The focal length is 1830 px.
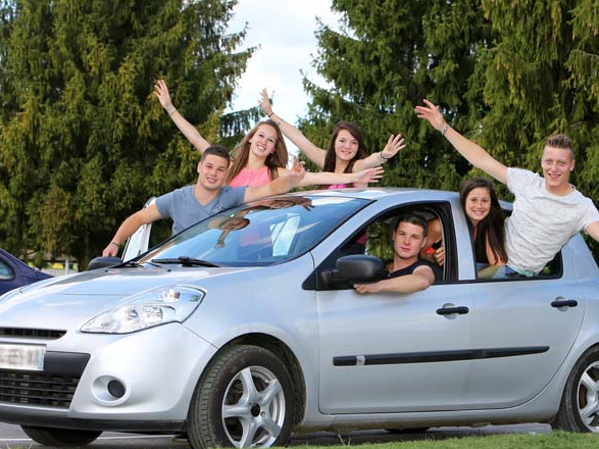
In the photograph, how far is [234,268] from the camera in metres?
10.1

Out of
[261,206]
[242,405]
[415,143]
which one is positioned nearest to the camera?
[242,405]

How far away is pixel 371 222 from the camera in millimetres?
11056

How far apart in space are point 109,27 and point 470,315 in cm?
4548

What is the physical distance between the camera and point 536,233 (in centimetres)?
1183

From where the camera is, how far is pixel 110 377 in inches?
366

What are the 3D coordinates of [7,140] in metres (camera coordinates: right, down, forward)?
(-8.64, -2.49, 54.20)

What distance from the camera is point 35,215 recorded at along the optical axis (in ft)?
178

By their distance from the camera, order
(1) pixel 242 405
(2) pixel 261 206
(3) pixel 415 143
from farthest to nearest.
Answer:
(3) pixel 415 143 → (2) pixel 261 206 → (1) pixel 242 405

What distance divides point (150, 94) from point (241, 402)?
4588cm

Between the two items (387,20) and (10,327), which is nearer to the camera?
(10,327)

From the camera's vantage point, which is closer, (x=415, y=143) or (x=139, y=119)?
(x=415, y=143)

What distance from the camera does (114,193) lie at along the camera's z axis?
53776 millimetres

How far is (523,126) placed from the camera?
111ft

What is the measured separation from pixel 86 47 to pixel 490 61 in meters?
23.6

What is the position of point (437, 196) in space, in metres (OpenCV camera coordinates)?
(0.88, -0.18, 11.64)

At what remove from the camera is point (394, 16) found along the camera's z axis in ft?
144

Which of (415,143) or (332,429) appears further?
(415,143)

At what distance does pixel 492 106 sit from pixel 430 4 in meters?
9.16

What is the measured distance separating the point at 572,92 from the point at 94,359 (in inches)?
994

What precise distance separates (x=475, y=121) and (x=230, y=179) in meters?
29.1

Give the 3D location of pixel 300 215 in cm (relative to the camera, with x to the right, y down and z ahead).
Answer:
(1, -5, 1096)

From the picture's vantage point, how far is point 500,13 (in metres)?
33.2
